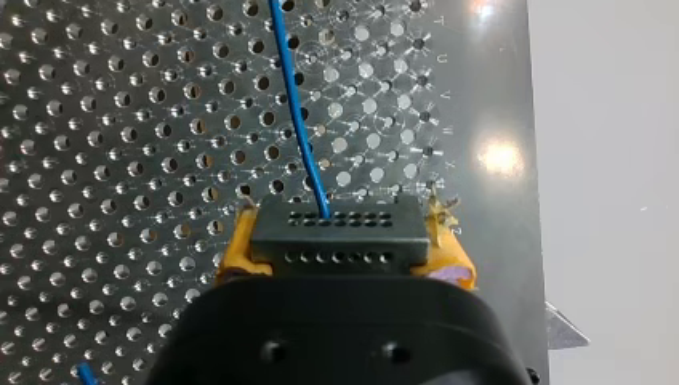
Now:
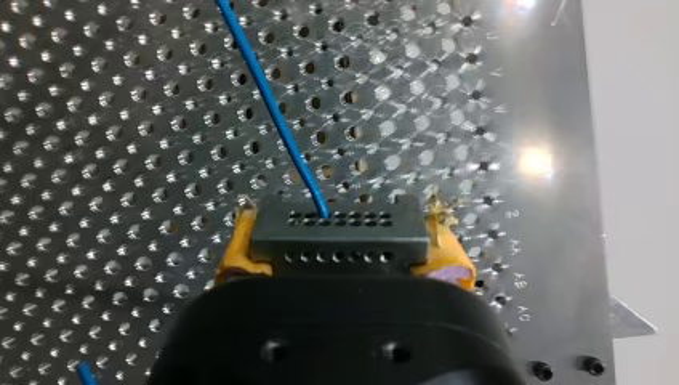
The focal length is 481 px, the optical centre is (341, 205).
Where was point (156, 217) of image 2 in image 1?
[135, 225]
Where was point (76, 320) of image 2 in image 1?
[49, 328]
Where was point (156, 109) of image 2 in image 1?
[139, 116]
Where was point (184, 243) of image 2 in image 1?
[164, 251]
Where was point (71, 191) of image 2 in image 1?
[49, 197]
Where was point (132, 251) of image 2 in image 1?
[109, 259]
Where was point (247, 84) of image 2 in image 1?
[233, 93]
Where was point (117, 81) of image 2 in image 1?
[99, 85]
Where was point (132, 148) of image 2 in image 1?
[112, 154]
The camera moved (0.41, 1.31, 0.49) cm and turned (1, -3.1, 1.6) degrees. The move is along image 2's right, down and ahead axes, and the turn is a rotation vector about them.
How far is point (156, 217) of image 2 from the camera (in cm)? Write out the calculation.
Match in image 1: (135, 225)
Lens distortion: small
With the camera's turn undone = (135, 225) rotated by (-1, 3.1, -1.6) degrees = (166, 238)
Parallax in y = 238 - 217 = 21 px
Pixels from centre = 238 - 205 = 33 px
Depth = (focal length * move down - pixels from centre * move ahead) / parallax = (481 * 1.31 - 33 * 0.49) / 21 = (630.11 - 16.17) / 21 = 613.94 / 21 = 29.2 cm
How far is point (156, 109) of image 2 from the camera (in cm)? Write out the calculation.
Match in image 1: (139, 116)
Lens distortion: small
With the camera's turn undone = (139, 116) rotated by (-1, 3.1, -1.6) degrees = (167, 132)
Parallax in y = 132 - 109 = 23 px
Pixels from centre = 132 - 205 = -73 px
Depth = (focal length * move down - pixels from centre * move ahead) / parallax = (481 * 1.31 - (-73) * 0.49) / 23 = (630.11 - (-35.77)) / 23 = 665.88 / 23 = 29.0 cm
